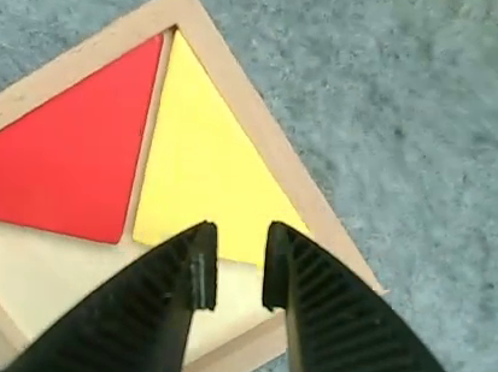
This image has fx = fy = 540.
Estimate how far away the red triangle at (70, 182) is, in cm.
16.6
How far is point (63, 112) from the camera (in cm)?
16.4
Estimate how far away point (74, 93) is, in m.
0.16
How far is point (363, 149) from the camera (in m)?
0.18
